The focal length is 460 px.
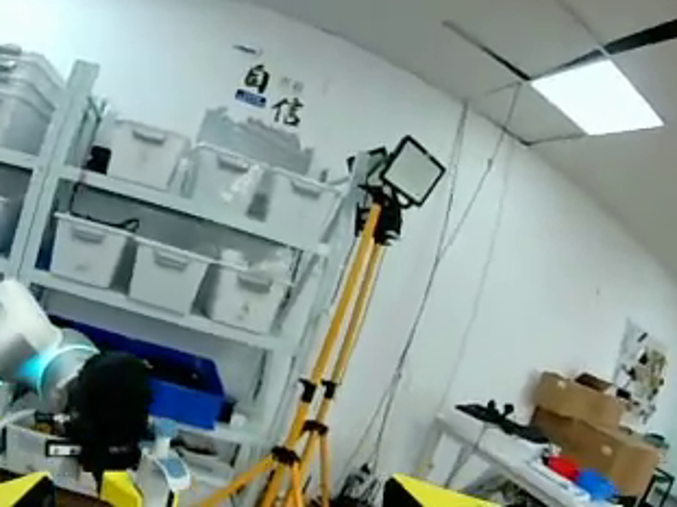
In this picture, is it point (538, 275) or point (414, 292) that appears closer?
point (414, 292)

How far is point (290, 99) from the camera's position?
237.1cm

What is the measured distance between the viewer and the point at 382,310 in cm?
259.1

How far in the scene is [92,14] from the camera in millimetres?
1951

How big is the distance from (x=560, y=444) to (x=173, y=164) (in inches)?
119.82

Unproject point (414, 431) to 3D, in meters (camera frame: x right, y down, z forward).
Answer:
(0.526, 1.102, 2.756)

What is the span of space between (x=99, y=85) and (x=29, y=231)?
0.949 meters

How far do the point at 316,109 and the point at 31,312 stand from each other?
218.9cm

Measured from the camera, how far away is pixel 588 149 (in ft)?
8.994

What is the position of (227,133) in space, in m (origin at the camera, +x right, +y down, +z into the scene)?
(-0.533, -0.614, 2.224)

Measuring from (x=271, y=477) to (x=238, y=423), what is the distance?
27.9 cm

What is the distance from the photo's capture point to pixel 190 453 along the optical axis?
1.868 metres

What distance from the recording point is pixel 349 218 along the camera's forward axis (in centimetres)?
197.3

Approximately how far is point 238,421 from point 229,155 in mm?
1104

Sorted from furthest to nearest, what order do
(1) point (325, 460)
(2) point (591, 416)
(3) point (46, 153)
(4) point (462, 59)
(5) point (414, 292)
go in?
(2) point (591, 416) → (5) point (414, 292) → (4) point (462, 59) → (1) point (325, 460) → (3) point (46, 153)

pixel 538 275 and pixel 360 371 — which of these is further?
pixel 538 275

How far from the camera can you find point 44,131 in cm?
168.3

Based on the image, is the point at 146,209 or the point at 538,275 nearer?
the point at 146,209

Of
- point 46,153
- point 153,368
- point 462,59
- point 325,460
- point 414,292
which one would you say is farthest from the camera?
point 414,292

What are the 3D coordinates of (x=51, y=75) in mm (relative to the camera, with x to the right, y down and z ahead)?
(-1130, -803, 1549)

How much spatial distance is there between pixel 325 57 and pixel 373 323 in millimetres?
1513

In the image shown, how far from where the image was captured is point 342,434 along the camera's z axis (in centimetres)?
253.1

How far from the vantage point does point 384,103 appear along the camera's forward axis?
2.594 m
